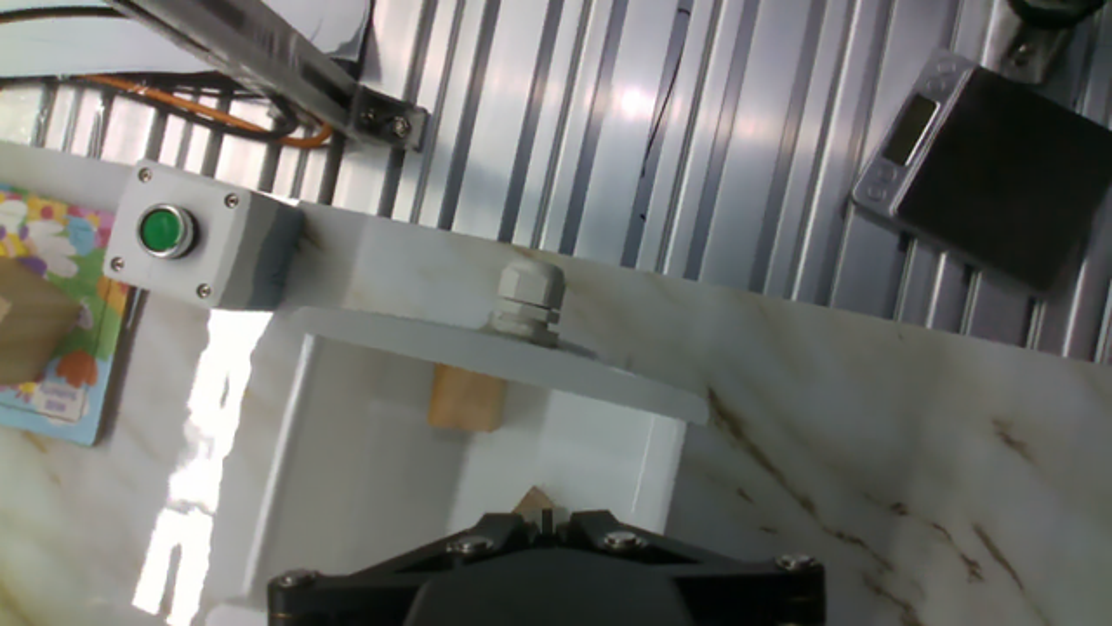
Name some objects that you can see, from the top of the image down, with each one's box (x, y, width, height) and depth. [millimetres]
- black digital scale: [853, 50, 259, 242], 461 mm
- colorful children's book: [0, 184, 129, 261], 504 mm
- wooden block: [0, 257, 80, 127], 467 mm
- white plastic box: [248, 336, 438, 273], 386 mm
- wooden block: [427, 363, 79, 68], 354 mm
- wooden block: [513, 487, 43, 26], 368 mm

